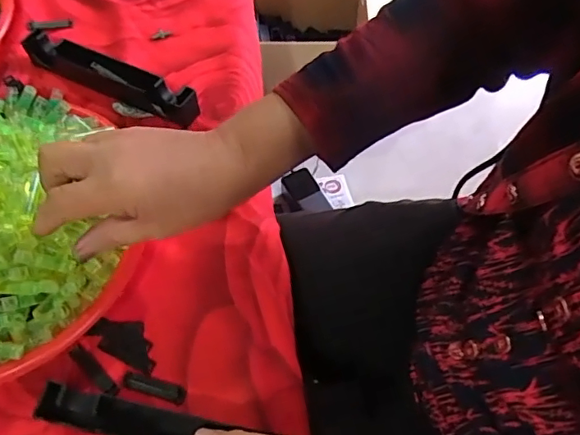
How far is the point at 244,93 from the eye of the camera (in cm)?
50.9

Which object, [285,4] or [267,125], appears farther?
[285,4]

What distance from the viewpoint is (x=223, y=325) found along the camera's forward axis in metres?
0.38

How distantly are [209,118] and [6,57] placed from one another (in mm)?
225

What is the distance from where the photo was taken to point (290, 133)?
351mm

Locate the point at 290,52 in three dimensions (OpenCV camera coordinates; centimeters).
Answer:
(0.0, -32.4, 101.3)

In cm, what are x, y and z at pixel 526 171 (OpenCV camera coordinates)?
(12.9, -2.5, 28.6)

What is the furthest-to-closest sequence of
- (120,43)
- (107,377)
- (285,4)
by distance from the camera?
1. (285,4)
2. (120,43)
3. (107,377)

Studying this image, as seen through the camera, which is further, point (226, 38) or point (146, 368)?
point (226, 38)

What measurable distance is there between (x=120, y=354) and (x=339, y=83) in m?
0.25

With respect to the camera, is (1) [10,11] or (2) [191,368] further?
(1) [10,11]

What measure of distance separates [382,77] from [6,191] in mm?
283

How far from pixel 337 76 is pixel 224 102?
0.561ft

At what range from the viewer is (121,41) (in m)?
0.53

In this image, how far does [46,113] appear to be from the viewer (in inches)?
17.37

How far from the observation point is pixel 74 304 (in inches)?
14.34

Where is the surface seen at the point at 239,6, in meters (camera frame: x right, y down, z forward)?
(-0.056, -0.235, 0.572)

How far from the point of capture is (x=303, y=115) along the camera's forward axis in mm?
352

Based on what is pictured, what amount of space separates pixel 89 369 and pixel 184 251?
111mm

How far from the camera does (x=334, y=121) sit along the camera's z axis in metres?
0.36

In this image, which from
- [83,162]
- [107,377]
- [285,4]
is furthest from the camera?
[285,4]

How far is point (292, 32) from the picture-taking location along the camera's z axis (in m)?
1.29

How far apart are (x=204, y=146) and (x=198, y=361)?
15.5 cm
